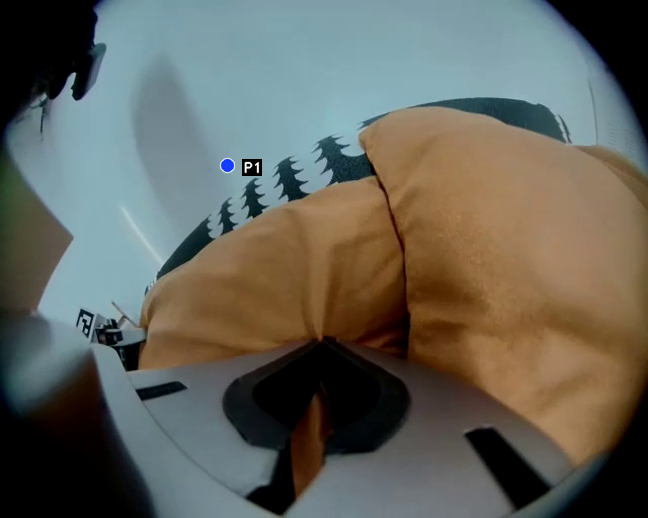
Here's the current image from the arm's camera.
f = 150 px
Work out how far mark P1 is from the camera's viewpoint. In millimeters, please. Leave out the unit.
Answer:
784
